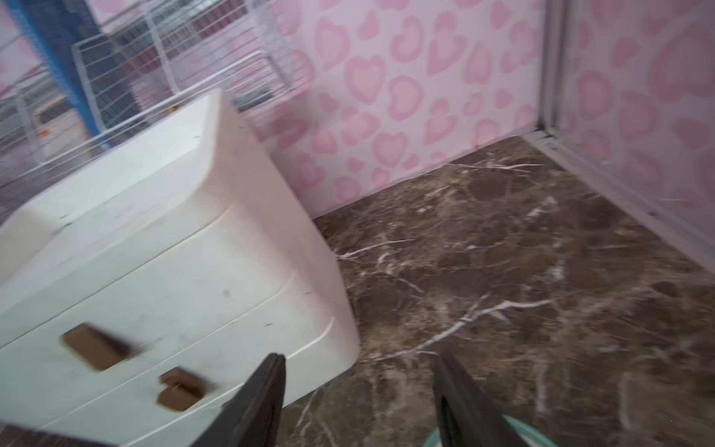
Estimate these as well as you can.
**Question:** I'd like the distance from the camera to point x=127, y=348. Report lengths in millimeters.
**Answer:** 186mm

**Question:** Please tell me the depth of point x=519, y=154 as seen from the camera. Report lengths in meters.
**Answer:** 0.425m

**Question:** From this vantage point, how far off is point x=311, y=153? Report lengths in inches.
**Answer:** 19.8in

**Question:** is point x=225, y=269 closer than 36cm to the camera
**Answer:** yes

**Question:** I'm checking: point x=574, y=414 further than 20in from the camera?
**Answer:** no

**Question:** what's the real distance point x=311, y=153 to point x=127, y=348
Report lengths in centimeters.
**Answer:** 39.4cm

